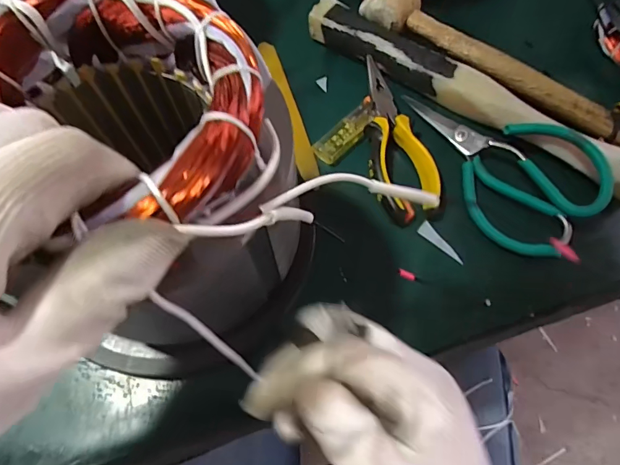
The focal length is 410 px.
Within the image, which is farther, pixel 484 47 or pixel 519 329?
pixel 484 47

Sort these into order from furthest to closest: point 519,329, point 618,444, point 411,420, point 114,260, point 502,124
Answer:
point 618,444 → point 502,124 → point 519,329 → point 411,420 → point 114,260

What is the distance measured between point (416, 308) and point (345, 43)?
0.25 meters

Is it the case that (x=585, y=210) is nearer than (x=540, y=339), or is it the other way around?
(x=585, y=210)

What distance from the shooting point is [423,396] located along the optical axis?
6.61 inches

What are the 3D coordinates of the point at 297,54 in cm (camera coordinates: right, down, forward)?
(-1.2, -17.3, 40.3)

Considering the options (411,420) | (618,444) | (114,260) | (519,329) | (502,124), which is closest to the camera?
(114,260)

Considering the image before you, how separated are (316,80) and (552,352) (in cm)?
103.6

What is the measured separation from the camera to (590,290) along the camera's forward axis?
30.5 centimetres

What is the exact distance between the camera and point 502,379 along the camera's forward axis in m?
0.49

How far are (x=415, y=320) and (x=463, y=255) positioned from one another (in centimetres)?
6.7

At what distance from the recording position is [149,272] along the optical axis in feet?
0.44

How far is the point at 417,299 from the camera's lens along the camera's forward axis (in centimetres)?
29.8

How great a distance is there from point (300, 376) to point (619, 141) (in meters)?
0.34

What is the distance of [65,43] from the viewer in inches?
7.80

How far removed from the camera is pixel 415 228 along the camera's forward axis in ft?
1.06

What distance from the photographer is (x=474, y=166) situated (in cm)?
33.6

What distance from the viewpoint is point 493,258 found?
30.8cm

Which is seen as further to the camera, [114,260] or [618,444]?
[618,444]

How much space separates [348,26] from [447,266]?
0.23 metres

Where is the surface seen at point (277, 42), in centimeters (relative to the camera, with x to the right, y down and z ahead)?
(-3.1, -18.3, 40.4)

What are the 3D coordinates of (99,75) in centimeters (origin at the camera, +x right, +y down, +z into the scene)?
(-10.4, -7.8, 21.4)

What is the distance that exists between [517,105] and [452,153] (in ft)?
0.22
